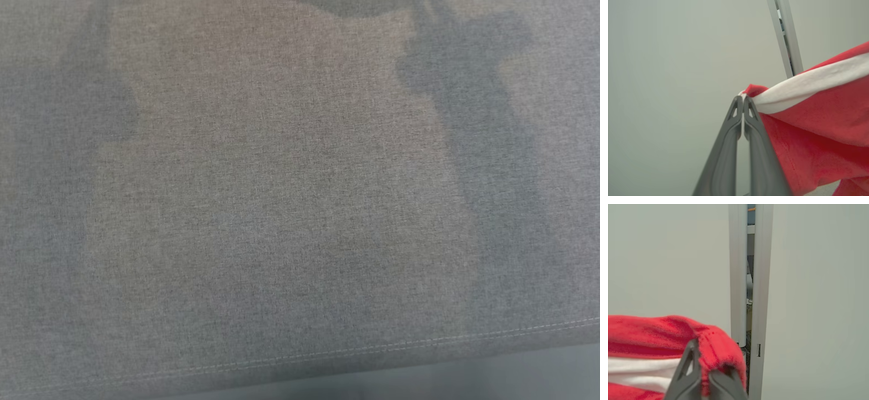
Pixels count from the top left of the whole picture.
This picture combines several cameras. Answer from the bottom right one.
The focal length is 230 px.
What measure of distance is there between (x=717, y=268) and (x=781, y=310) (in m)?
0.165

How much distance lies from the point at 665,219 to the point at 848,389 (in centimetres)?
55.6

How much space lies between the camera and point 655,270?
506mm

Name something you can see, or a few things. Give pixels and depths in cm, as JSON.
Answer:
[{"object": "pale wall", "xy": [864, 300], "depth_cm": 51.5}, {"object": "grey upright post", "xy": [745, 253], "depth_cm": 48.6}]

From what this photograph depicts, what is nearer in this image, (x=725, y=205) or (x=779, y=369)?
(x=725, y=205)

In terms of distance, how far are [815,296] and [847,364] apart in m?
0.173

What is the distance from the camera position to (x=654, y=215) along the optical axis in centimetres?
47.1

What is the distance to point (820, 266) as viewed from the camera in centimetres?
50.1

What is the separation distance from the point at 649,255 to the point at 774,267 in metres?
0.269

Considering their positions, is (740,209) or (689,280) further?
(689,280)

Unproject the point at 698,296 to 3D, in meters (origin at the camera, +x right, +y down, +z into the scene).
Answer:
(-0.091, -0.012, 0.518)

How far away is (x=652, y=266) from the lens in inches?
19.85

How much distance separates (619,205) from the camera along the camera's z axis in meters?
0.467

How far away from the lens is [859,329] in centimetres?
52.8

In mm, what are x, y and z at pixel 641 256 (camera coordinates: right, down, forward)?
(-216, -102, 499)

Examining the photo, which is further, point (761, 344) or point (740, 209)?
point (761, 344)

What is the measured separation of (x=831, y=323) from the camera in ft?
1.732

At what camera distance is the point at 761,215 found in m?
0.449
